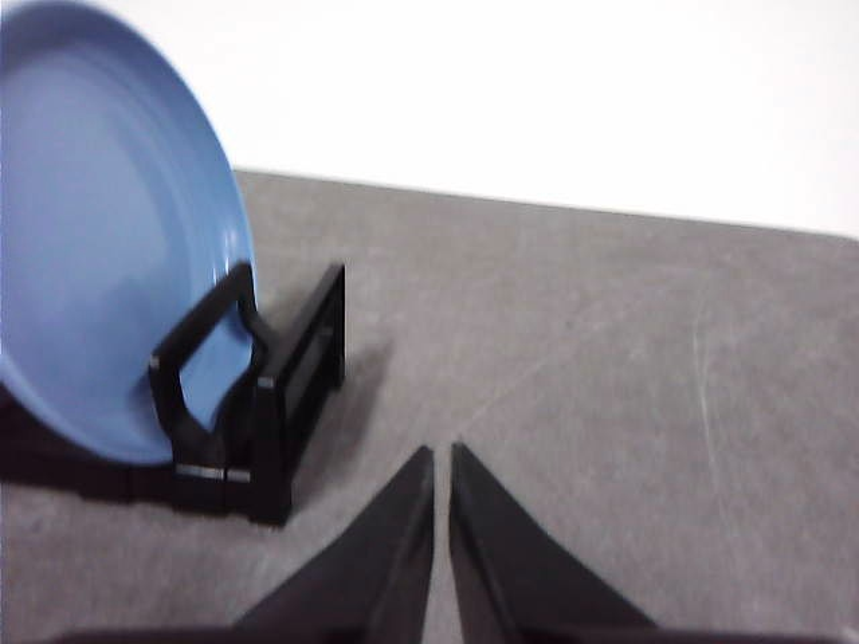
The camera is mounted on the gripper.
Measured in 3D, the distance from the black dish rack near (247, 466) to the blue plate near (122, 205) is 14.2 cm.
